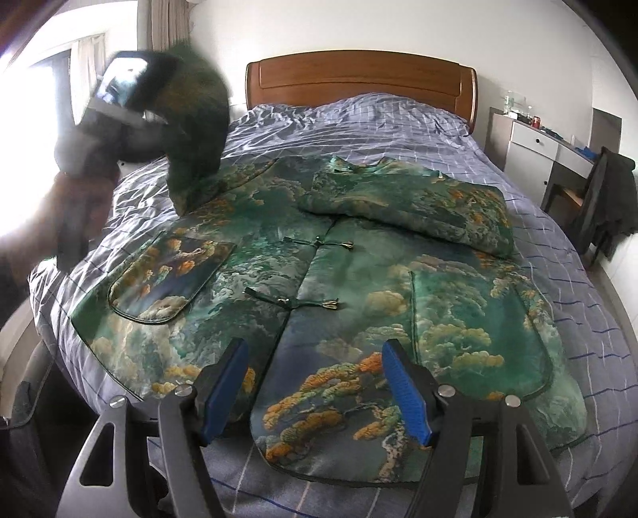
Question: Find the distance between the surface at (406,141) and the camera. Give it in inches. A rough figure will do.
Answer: 35 in

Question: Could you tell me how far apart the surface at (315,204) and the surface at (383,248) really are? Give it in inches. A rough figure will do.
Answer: 5 in

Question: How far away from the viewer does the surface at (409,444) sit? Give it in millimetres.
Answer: 110 mm

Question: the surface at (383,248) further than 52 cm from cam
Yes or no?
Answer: no

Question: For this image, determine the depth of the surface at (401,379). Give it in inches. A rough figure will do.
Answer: 4 in

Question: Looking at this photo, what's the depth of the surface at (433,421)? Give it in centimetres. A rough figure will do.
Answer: 6 cm

